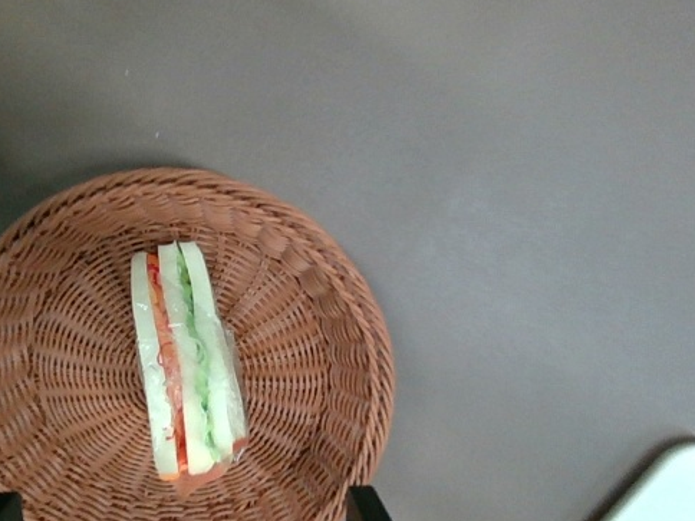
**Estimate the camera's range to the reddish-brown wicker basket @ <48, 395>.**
The reddish-brown wicker basket @ <48, 395> lies at roughly 412 millimeters from the camera.

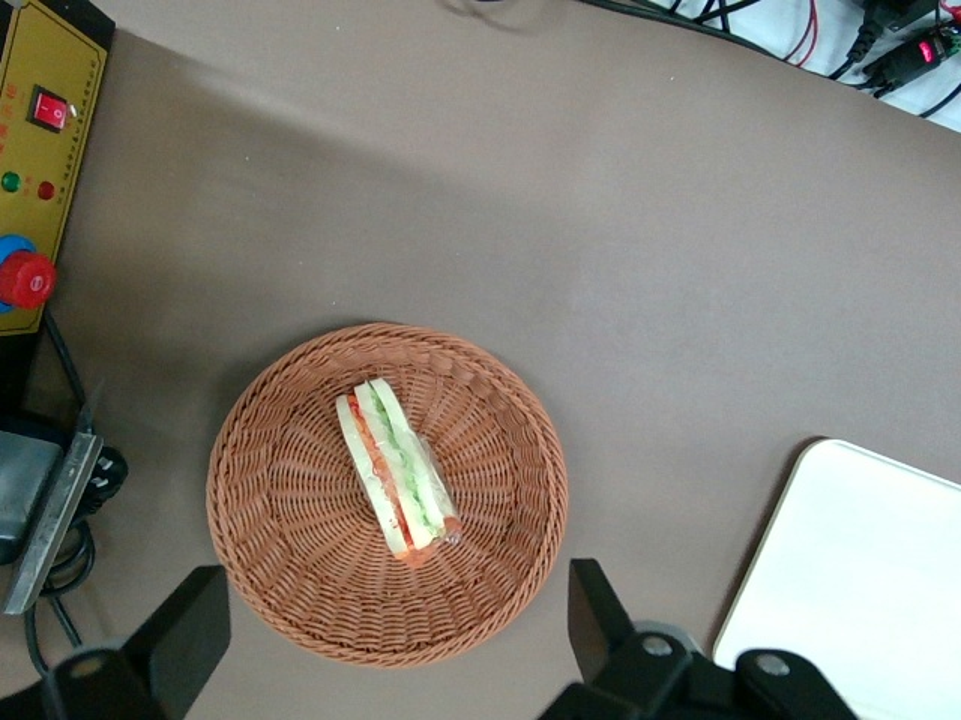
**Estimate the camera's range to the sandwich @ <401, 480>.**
The sandwich @ <401, 480> lies at roughly 428 millimeters from the camera.

